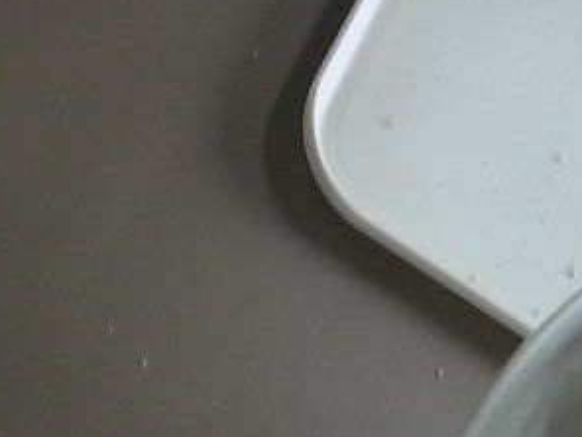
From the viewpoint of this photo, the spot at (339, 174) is 0.287m away.
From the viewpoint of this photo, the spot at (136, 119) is 0.272m away.
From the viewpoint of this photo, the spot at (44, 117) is 0.263m away.
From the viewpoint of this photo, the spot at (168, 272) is 0.261m away.
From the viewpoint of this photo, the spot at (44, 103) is 0.264m away.
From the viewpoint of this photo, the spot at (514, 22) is 0.334m away.
